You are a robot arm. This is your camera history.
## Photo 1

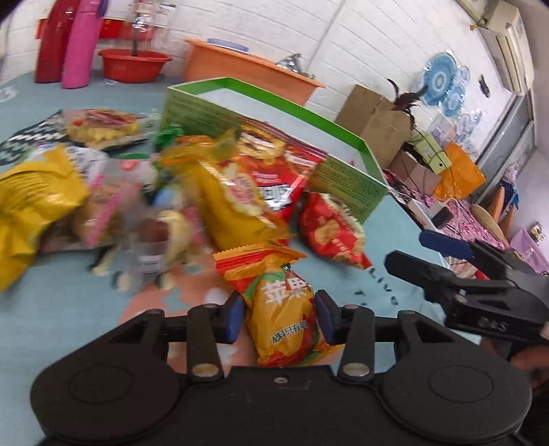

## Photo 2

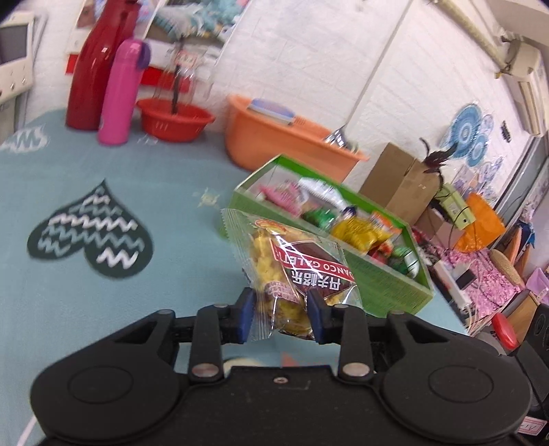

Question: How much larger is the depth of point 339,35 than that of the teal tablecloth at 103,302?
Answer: The front-to-back separation from the teal tablecloth at 103,302 back to point 339,35 is 0.368 m.

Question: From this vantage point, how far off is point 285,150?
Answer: From the lens, point 285,150 is about 0.469 m away.

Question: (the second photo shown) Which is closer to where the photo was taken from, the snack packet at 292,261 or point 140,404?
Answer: Between the snack packet at 292,261 and point 140,404, the one that comes first in depth is point 140,404.

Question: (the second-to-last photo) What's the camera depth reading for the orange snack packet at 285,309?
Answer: The distance from the camera to the orange snack packet at 285,309 is 0.132 m.

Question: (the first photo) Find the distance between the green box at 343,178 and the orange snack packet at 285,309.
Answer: In the real scene, the green box at 343,178 and the orange snack packet at 285,309 are separated by 0.183 m, point to point.

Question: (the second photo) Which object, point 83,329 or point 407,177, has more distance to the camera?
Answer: Between point 83,329 and point 407,177, the one lying at greater depth is point 407,177.

